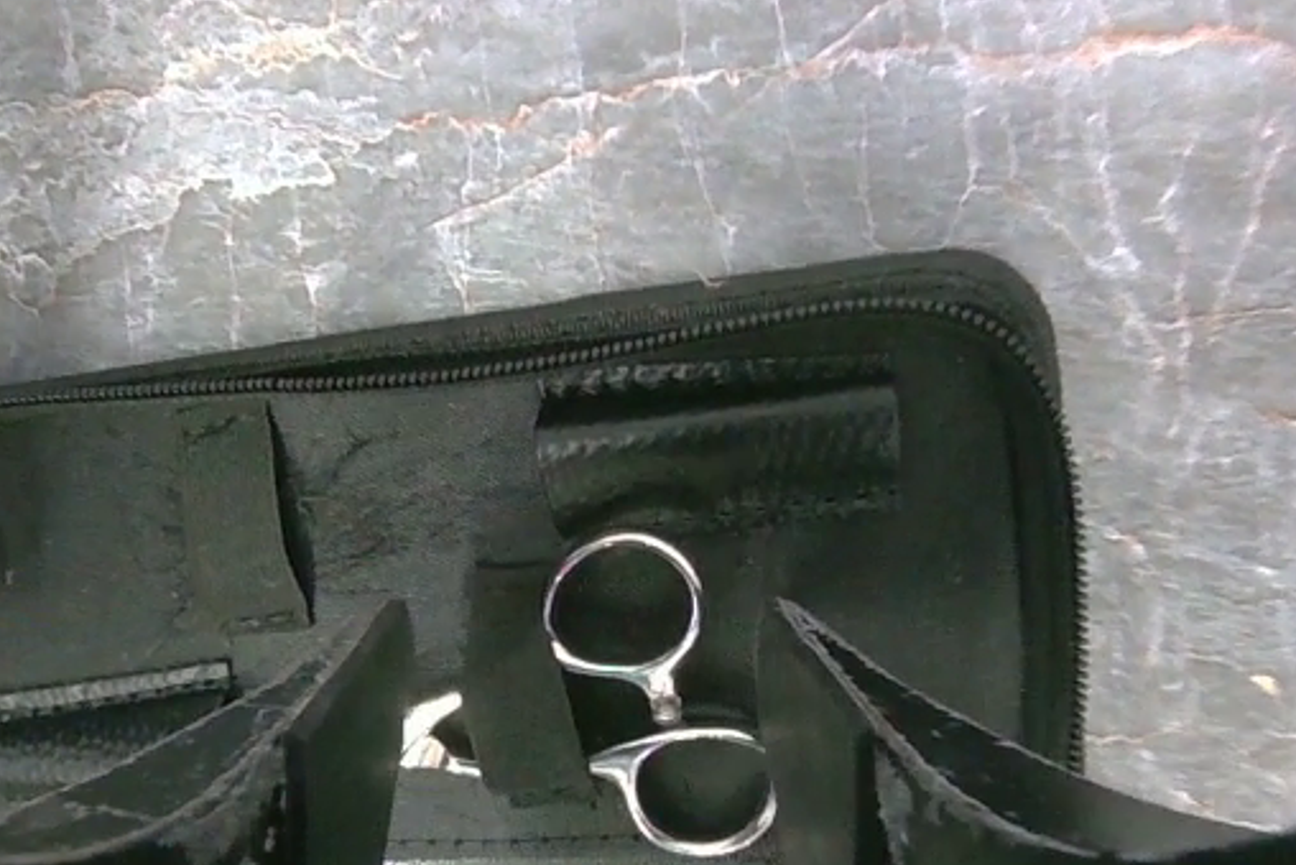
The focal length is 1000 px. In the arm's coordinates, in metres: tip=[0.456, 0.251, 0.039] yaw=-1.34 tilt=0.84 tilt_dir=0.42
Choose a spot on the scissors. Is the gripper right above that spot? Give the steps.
Scissors: pixel (633, 759)
Where the gripper would land: (594, 618)
Offset right in the picture: about 0.006 m
Offset up in the picture: about -0.023 m
Picture right, in the arm's axes = (cos(yaw), sin(yaw)) = (cos(-1.34), sin(-1.34)) = (0.229, -0.973)
Picture up, in the arm's axes = (-sin(yaw), cos(yaw)) = (0.973, 0.229)
Move = offset right * picture right + offset up * picture up = 0.006 * (0.229, -0.973) + (-0.023) * (0.973, 0.229) = (-0.021, -0.011) m
Goal = tip + move = (0.456, 0.251) + (-0.021, -0.011) = (0.435, 0.240) m
Distance to move = sqrt((-0.021)^2 + (-0.011)^2) = 0.024 m
Lined up (within 0.02 m)? 0.024 >= 0.02, so no
